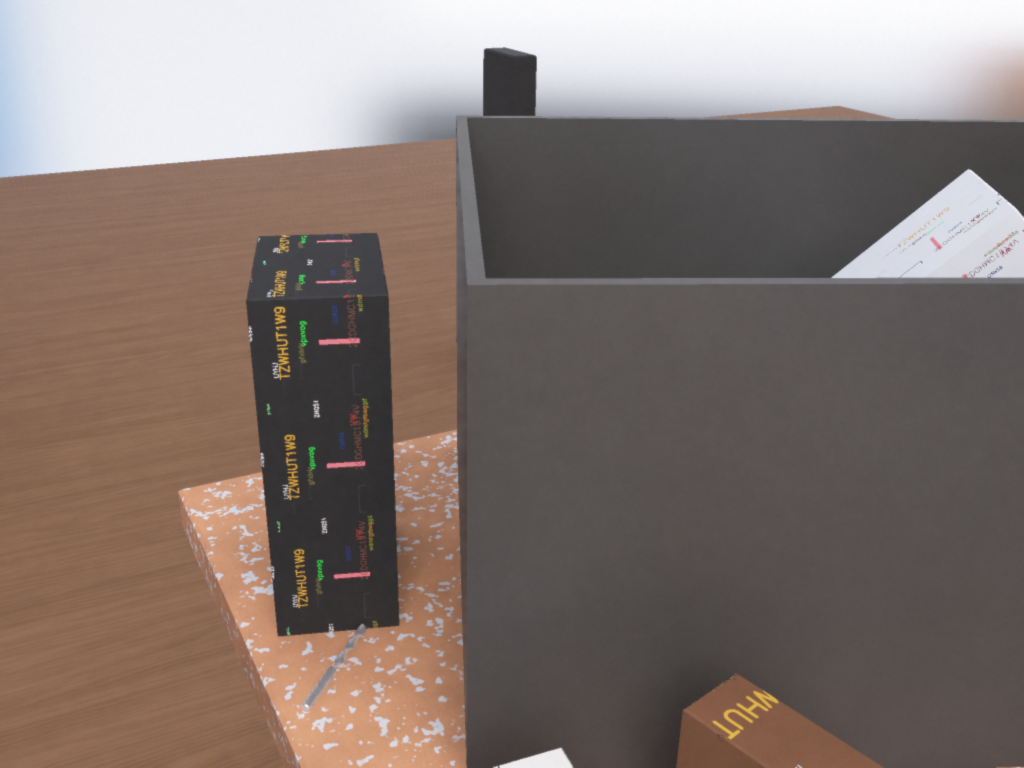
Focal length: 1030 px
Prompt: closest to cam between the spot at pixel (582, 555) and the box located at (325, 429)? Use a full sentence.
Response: Between the spot at pixel (582, 555) and the box located at (325, 429), the one that comes first in depth is the spot at pixel (582, 555).

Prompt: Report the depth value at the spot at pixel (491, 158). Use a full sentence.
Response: In camera coordinates, the spot at pixel (491, 158) has a depth of 0.62 meters.

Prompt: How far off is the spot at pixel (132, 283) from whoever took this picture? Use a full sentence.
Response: From the viewpoint of this photo, the spot at pixel (132, 283) is 3.13 meters away.

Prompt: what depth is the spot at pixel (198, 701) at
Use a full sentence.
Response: The spot at pixel (198, 701) sits 1.51 meters from the camera.

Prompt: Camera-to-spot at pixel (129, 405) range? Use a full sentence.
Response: The distance from the camera to the spot at pixel (129, 405) is 2.38 meters.

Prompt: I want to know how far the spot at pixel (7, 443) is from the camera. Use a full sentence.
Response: The spot at pixel (7, 443) sits 2.20 meters from the camera.

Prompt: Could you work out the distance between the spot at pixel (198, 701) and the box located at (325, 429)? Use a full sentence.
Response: A string stretched from the spot at pixel (198, 701) to the box located at (325, 429) would measure 1.18 meters.

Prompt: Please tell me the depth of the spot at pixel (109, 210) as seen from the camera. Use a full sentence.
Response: Seen from the camera, the spot at pixel (109, 210) lies at a depth of 3.86 meters.

